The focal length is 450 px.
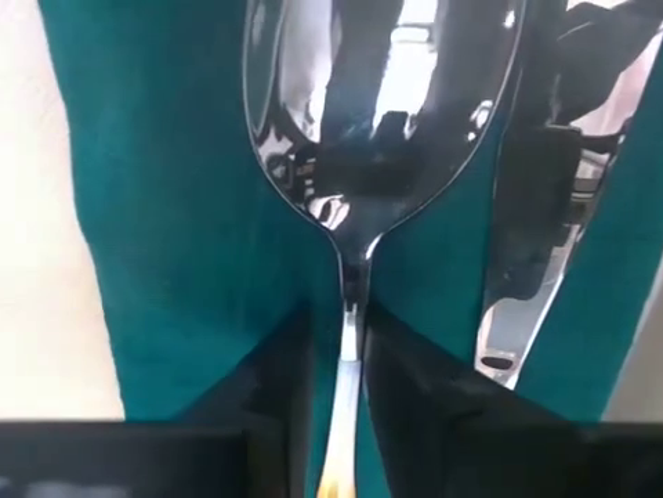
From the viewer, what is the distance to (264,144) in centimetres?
8.3

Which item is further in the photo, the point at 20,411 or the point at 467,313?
the point at 20,411

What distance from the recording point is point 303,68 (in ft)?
0.252

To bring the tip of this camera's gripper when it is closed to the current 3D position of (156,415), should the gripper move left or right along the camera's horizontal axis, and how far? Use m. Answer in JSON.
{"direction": "left", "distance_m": 0.048}

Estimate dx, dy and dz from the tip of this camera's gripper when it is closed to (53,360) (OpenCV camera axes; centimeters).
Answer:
(-7.9, 1.3, 0.8)

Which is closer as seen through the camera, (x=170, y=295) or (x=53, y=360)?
(x=170, y=295)

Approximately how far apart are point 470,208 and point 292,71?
0.042 meters

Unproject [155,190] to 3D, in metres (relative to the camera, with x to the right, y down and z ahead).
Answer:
(-0.035, -0.012, 0.087)

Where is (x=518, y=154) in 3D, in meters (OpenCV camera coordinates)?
(0.034, -0.017, 0.084)

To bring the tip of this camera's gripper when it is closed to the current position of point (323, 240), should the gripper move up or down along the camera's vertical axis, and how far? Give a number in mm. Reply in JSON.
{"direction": "up", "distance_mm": 20}

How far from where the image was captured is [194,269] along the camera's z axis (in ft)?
0.309

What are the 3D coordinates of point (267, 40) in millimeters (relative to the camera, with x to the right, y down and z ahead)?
(-11, -35, 75)

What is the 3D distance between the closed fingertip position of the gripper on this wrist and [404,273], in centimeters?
2.4

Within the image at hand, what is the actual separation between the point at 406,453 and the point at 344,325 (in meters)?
0.028

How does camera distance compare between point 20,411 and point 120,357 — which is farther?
point 20,411

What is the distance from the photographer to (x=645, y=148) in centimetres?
8.4

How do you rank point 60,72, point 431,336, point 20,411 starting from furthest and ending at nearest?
1. point 20,411
2. point 431,336
3. point 60,72

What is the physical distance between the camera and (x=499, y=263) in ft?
0.305

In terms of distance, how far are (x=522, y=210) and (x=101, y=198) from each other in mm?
84

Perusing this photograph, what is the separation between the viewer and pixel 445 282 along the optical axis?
9.5 centimetres

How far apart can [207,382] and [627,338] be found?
0.316ft

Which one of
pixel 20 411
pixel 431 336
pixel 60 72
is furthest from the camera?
pixel 20 411

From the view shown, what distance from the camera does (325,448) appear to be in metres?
0.115

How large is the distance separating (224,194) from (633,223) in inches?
3.14

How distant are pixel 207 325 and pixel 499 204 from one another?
0.067 meters

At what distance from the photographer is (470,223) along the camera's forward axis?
90mm

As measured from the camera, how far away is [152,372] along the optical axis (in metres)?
0.107
